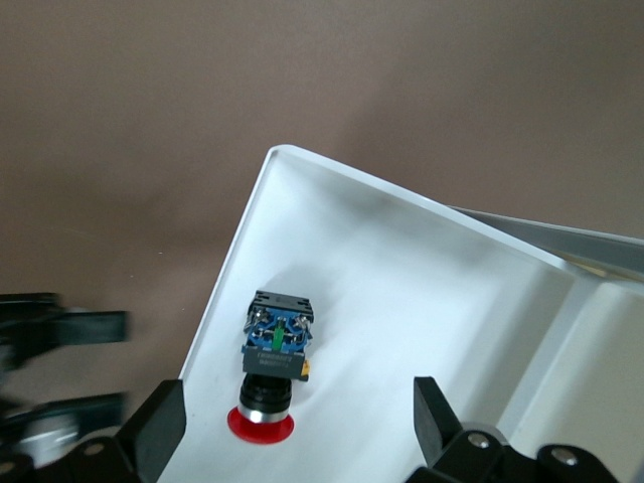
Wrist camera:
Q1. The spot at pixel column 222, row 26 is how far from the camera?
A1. The spot at pixel column 222, row 26 appears at a camera distance of 32.9 centimetres.

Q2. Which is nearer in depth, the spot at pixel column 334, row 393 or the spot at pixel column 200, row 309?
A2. Of the spot at pixel column 200, row 309 and the spot at pixel column 334, row 393, the one nearer the lens is the spot at pixel column 334, row 393.

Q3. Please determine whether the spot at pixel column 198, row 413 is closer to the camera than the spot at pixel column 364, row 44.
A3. yes

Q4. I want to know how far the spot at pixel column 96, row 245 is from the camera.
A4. The distance from the camera to the spot at pixel column 96, row 245 is 35.1 centimetres.

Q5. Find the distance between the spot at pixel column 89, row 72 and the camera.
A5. The camera is separated from the spot at pixel column 89, row 72 by 32.4 centimetres.

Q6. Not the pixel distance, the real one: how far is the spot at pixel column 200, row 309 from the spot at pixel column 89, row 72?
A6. The estimated distance from the spot at pixel column 89, row 72 to the spot at pixel column 200, row 309 is 22.7 centimetres.

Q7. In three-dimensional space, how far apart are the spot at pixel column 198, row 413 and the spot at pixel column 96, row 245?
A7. Measured point to point, the spot at pixel column 198, row 413 and the spot at pixel column 96, row 245 are 19.5 centimetres apart.

